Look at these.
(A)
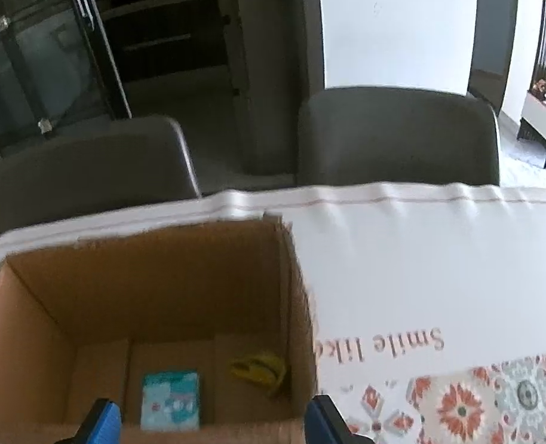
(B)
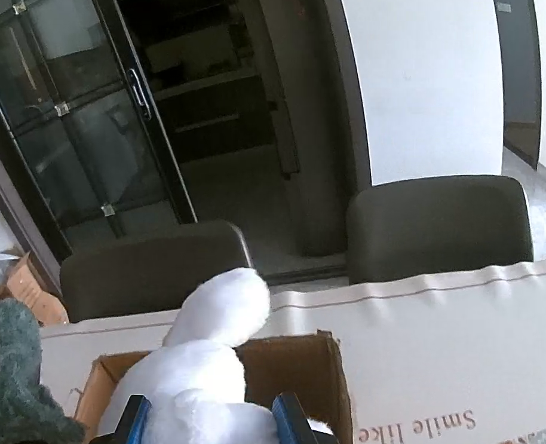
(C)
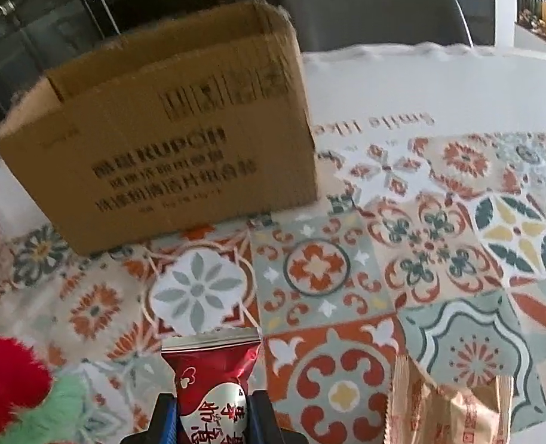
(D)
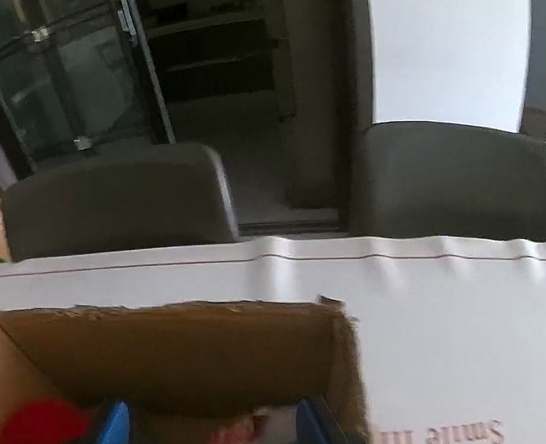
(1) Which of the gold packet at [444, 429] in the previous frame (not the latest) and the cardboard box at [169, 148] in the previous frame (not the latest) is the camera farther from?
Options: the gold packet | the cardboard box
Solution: the cardboard box
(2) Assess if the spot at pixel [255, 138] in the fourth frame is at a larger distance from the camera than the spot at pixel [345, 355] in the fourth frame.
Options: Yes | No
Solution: Yes
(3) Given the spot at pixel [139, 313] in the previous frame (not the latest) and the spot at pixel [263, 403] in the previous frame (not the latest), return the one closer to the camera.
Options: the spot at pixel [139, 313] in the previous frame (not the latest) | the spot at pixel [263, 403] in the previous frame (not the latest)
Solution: the spot at pixel [263, 403] in the previous frame (not the latest)
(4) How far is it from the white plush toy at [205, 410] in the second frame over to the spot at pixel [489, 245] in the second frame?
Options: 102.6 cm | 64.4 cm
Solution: 64.4 cm
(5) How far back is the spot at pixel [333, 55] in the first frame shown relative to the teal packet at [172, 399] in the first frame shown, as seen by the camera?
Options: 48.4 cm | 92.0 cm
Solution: 92.0 cm
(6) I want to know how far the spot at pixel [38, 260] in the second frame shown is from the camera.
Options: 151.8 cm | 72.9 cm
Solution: 151.8 cm
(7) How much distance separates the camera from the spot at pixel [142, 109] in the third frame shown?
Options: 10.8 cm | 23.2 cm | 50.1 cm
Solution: 23.2 cm
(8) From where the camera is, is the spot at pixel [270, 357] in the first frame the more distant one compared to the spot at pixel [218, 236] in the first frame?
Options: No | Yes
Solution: Yes
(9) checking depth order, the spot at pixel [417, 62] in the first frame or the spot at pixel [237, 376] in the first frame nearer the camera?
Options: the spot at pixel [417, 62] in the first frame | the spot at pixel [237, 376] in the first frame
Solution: the spot at pixel [237, 376] in the first frame
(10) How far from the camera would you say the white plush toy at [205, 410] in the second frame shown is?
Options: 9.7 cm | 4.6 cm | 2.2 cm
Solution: 9.7 cm
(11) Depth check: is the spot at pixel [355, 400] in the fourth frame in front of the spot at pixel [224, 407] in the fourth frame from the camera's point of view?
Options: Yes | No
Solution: Yes
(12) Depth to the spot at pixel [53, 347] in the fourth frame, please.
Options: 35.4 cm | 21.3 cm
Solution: 21.3 cm
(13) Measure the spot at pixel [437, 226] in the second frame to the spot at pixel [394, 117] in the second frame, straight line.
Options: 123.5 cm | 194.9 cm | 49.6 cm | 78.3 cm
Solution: 78.3 cm
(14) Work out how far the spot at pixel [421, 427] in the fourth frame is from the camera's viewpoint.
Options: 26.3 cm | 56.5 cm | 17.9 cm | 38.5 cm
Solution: 26.3 cm
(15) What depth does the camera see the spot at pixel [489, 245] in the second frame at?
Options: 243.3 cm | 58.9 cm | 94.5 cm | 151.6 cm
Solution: 58.9 cm
